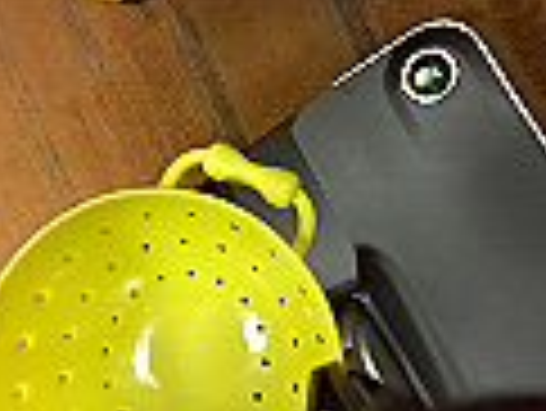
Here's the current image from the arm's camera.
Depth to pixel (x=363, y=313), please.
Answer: 44.5 cm.
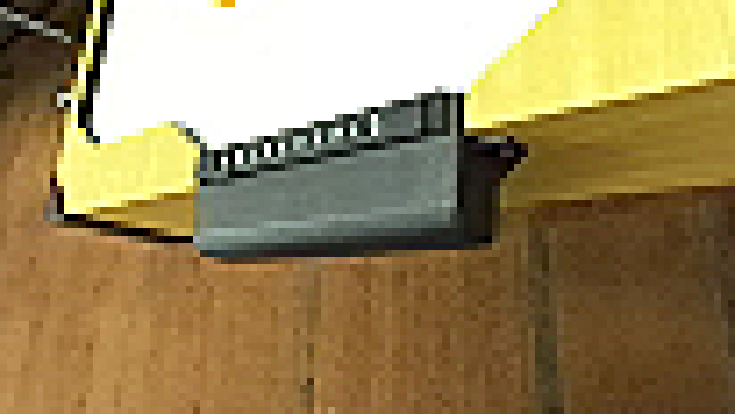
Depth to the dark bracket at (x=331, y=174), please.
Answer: 35.1 cm.
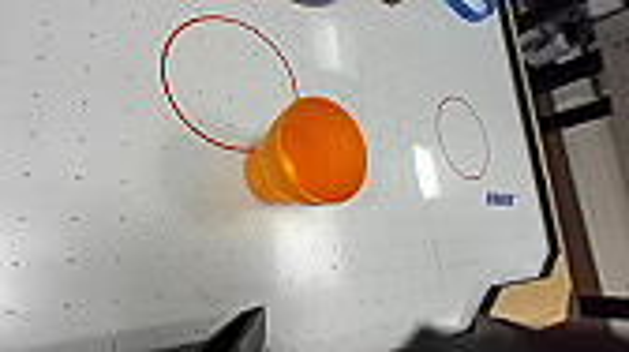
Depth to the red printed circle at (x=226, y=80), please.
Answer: 30.0 cm.
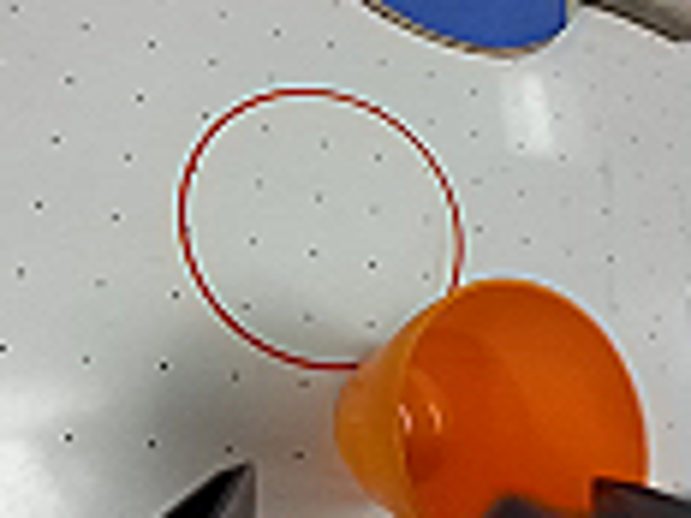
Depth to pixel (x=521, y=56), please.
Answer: 30.0 cm.
